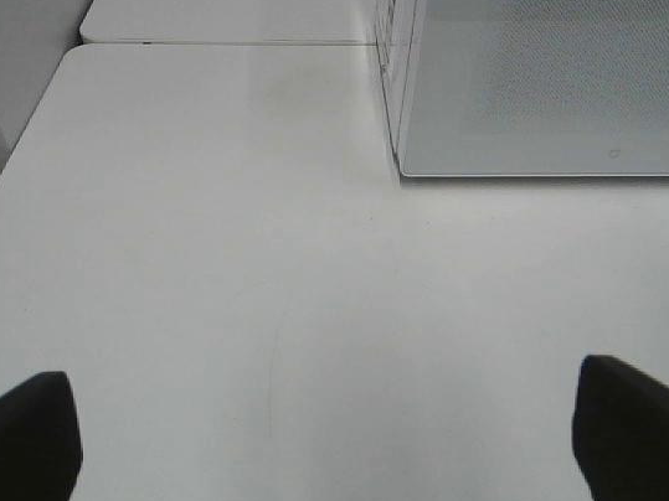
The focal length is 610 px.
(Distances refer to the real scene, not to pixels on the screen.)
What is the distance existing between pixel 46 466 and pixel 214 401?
0.971 feet

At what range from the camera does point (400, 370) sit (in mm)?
414

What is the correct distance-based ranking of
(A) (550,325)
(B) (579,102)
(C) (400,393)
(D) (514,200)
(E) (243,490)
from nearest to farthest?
(E) (243,490) → (C) (400,393) → (A) (550,325) → (B) (579,102) → (D) (514,200)

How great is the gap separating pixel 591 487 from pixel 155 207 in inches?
17.78

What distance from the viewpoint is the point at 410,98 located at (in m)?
0.472

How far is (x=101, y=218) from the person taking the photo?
505 millimetres

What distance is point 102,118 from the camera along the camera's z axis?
0.597m

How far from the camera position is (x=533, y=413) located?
395 mm

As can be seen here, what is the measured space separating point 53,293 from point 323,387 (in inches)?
8.43

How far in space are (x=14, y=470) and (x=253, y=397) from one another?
30.6 centimetres

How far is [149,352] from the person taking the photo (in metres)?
0.419

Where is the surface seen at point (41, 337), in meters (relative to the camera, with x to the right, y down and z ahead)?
(-0.204, 0.061, 0.426)

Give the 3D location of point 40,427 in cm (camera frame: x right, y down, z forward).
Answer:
(-5.0, 3.0, 10.5)

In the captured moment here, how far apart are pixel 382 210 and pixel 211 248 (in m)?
0.146

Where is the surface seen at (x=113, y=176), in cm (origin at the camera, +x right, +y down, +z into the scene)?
(-19.6, -6.6, 54.1)

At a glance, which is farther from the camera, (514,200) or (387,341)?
(514,200)

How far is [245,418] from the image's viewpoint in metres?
0.388

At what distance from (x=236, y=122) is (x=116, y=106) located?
0.413ft

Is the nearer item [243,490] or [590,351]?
[243,490]

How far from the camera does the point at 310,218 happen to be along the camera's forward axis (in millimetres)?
509

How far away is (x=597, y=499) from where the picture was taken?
116 mm

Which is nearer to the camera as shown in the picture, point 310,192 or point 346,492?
point 346,492

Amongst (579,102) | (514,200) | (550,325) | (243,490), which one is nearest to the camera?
(243,490)
